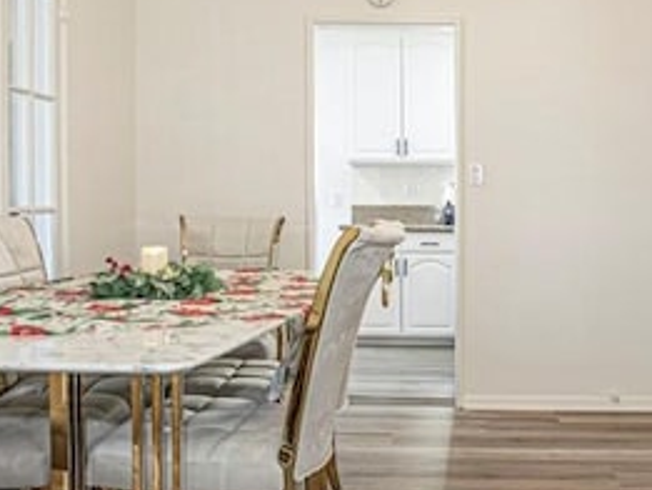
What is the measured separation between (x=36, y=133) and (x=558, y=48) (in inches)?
102

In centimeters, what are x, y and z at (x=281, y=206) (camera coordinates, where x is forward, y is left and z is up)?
(470, 23, 21)

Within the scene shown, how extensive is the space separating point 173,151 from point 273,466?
9.74 ft

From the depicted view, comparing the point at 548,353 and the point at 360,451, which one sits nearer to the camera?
the point at 360,451

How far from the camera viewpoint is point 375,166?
692 cm

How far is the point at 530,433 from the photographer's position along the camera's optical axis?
4.15m

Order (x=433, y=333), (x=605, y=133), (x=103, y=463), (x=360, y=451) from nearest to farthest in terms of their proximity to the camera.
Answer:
(x=103, y=463) < (x=360, y=451) < (x=605, y=133) < (x=433, y=333)

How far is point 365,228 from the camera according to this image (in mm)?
1979

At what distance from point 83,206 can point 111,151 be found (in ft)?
1.43

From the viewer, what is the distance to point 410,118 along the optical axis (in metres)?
6.66

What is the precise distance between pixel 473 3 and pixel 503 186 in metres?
0.95

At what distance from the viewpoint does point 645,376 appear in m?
4.68

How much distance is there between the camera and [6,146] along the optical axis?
3262 millimetres

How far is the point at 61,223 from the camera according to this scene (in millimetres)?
3800

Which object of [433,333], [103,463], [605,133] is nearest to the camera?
[103,463]

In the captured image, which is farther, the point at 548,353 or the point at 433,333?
the point at 433,333

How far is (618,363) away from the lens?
15.4ft

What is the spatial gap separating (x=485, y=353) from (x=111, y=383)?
8.51 ft

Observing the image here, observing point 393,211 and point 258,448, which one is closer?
point 258,448

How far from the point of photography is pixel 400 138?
6.67 meters

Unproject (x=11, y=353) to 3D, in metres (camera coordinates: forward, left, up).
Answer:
(1.52, 0.52, -0.18)

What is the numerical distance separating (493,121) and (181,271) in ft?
8.32

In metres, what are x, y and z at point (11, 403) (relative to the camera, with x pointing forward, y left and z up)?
(2.26, 0.76, -0.38)
